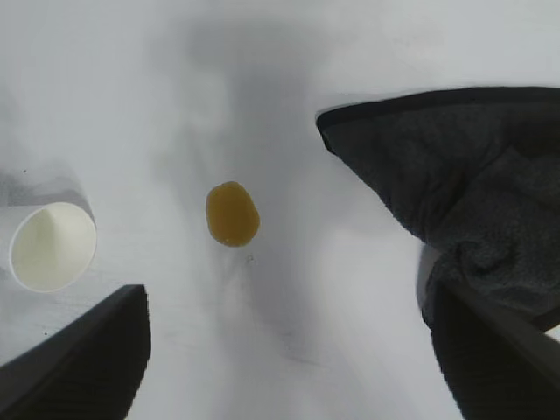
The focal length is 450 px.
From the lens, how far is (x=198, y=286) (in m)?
0.309

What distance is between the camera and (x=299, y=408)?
0.924ft

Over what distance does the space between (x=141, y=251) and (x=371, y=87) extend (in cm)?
19.8

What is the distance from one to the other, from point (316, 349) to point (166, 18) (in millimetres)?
240

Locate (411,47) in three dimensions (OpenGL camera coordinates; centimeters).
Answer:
(7.0, 8.3, -24.6)

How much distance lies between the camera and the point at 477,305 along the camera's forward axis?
9.6 centimetres

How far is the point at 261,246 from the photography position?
0.948ft

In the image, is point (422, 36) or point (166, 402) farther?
point (166, 402)

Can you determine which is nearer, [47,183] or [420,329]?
[420,329]

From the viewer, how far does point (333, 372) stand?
272mm

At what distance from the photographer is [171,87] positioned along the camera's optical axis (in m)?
0.310

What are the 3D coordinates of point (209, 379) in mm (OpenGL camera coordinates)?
(-50, -122, -308)

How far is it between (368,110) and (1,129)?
0.306 meters

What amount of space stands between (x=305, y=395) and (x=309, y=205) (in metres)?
0.118

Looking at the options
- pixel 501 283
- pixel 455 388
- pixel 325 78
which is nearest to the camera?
pixel 455 388

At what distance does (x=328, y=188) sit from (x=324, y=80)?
64mm

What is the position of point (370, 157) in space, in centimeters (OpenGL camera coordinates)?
(4.8, 2.4, -24.7)

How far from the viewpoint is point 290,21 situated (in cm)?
27.4

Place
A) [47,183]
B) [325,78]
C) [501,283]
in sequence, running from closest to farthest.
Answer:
[501,283] < [325,78] < [47,183]

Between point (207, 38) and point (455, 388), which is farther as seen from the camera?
point (207, 38)

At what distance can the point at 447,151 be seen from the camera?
0.237m

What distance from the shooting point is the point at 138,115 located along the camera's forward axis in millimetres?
322

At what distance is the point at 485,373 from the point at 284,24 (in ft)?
0.777
